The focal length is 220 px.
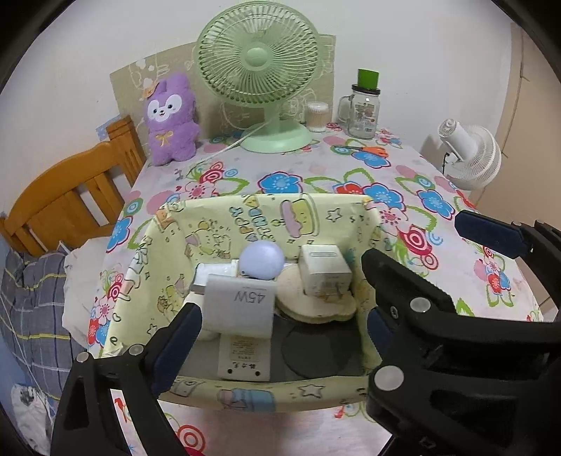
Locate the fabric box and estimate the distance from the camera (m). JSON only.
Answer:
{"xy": [368, 214], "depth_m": 0.168}

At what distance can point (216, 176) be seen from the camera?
0.38m

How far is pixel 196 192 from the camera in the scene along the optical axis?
1.146 feet

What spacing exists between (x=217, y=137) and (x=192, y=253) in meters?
0.42

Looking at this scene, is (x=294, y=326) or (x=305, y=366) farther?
(x=294, y=326)

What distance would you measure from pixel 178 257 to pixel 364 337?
18.7cm

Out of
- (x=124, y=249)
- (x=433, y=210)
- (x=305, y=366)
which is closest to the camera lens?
(x=305, y=366)

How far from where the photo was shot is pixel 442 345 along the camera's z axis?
0.04 meters

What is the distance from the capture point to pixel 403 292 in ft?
0.22

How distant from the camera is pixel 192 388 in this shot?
0.09 metres

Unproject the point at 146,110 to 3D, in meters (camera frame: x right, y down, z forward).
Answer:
(-0.323, -0.318, 0.359)

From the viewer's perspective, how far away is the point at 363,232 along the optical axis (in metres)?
0.17

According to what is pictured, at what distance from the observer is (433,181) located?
0.36 meters

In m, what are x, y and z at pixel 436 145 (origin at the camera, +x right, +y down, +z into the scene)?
(0.671, -0.436, 0.687)

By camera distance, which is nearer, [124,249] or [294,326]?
[294,326]

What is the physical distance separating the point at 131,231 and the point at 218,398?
1.073 feet

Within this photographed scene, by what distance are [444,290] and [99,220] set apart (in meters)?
0.95

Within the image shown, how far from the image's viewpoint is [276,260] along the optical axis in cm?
20.2
